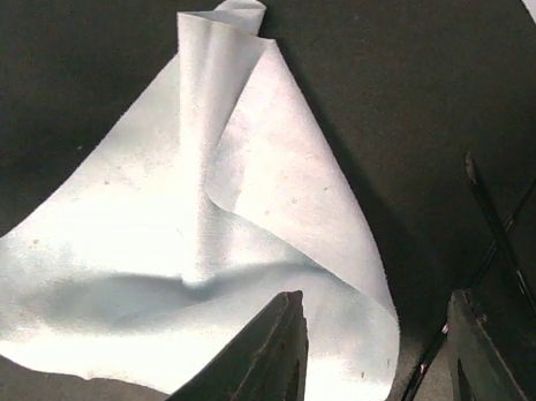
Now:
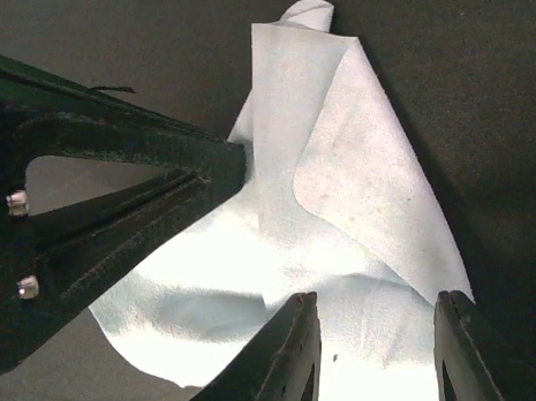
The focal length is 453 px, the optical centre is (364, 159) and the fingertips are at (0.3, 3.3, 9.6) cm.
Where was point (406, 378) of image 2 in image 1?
[325, 354]
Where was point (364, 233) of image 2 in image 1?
[281, 225]
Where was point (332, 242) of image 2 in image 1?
[247, 235]
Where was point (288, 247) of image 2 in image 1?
[203, 240]
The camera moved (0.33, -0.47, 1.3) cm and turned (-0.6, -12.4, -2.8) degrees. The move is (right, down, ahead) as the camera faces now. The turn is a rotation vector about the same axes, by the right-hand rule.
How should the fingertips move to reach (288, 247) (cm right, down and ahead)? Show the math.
In image 1: (203, 240)
Lens distortion: small
With the camera's turn undone = (203, 240) rotated by (0.6, 12.4, 2.8) degrees = (304, 226)
Parallax in y = 226 - 247 = -21 px
Pixels from centre = 226 - 159 = 67 px
Depth = (focal length * move down - pixels from centre * move ahead) / parallax = (453 * (-0.47) - 67 * 1.3) / (-21) = (-212.91 - 87.1) / (-21) = -300.01 / (-21) = 14.3 cm
Right of the camera = (x - centre x) * depth / focal length = (288 - 364) * 14.3 / 453 = -2.4 cm
Down from the camera = (y - centre y) * depth / focal length = (247 - 159) * 14.3 / 453 = 2.8 cm
Offset = (right, down, depth) - fingertips = (-2.4, 2.8, 14.3) - (0.3, 3.3, 9.6) = (-2.7, -0.5, 4.7) cm
Between the fingers? no
